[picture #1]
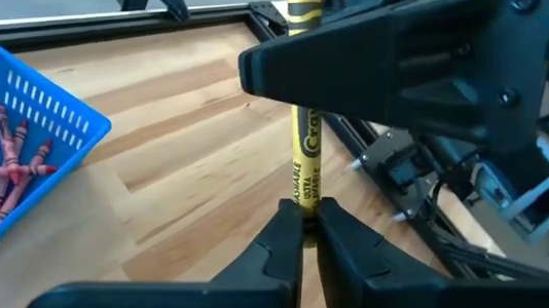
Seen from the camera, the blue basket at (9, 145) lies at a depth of 275 millimeters.
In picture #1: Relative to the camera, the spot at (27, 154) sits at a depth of 293 millimeters.
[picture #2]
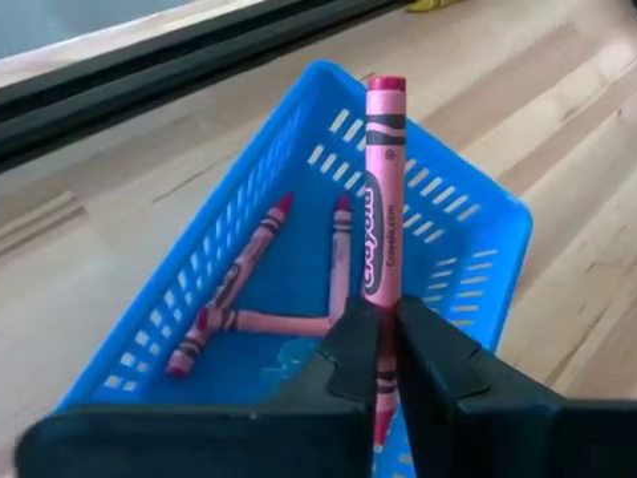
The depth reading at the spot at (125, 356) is 128 millimeters.
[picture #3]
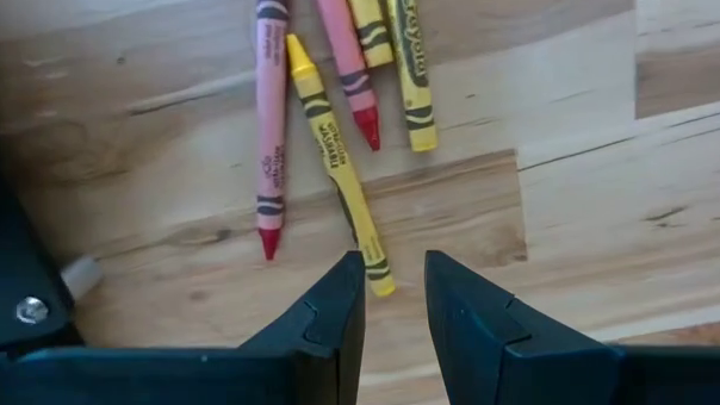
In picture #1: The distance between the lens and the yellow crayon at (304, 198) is 102 millimeters.
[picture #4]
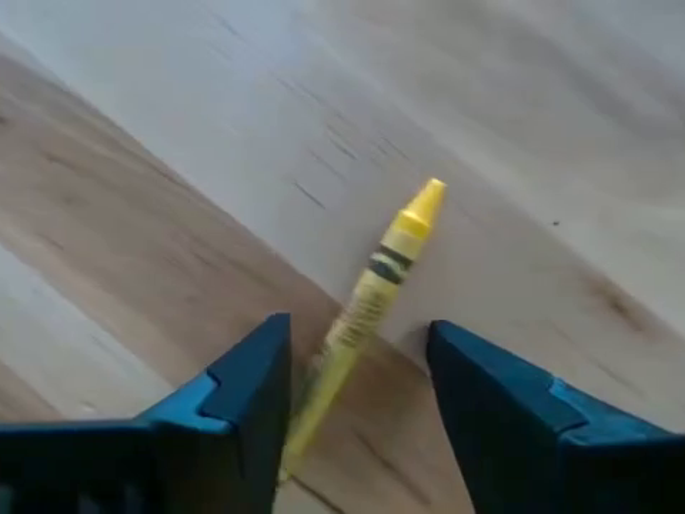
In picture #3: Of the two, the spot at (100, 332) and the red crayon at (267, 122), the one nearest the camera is the red crayon at (267, 122).
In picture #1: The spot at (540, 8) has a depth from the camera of 84 millimeters.
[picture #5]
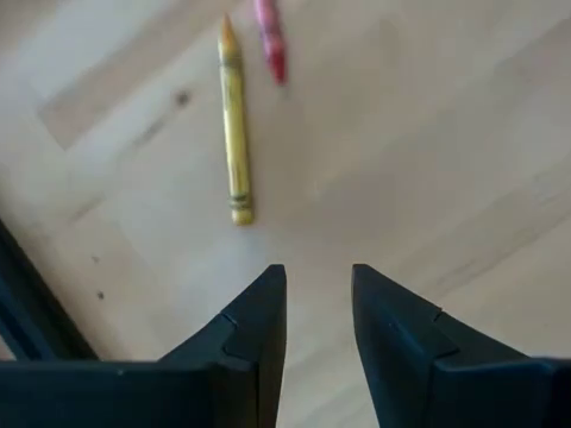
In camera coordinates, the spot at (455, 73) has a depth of 160 millimeters.
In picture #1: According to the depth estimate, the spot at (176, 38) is 468 millimeters from the camera.
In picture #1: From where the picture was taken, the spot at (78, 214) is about 291 millimeters away.
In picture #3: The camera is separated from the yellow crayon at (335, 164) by 125 millimeters.
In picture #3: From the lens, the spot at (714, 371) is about 35 millimeters away.
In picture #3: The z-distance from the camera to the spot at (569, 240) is 140 millimeters.
